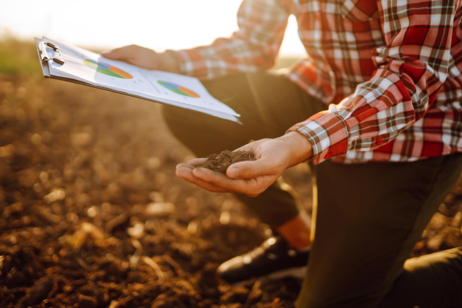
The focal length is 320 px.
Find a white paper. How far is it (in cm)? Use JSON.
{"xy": [136, 80], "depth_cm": 46.7}
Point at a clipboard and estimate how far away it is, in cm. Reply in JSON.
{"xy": [57, 59], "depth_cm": 41.2}
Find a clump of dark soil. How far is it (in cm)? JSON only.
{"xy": [225, 160], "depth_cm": 37.4}
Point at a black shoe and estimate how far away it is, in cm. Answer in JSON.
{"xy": [265, 262], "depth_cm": 64.9}
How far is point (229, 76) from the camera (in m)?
0.652
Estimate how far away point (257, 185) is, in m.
0.355
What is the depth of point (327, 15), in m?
0.507
